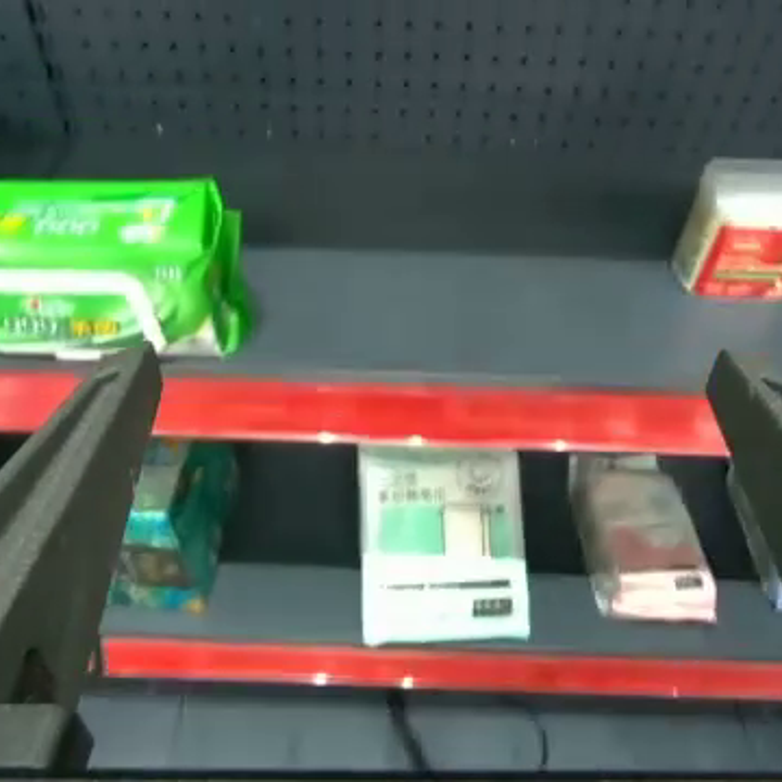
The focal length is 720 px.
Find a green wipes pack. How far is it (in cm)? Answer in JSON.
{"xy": [57, 266], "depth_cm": 39.7}
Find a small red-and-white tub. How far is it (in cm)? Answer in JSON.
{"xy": [759, 229], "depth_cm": 47.4}
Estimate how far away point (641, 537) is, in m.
0.828
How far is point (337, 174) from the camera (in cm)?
64.9
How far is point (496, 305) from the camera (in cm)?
51.1
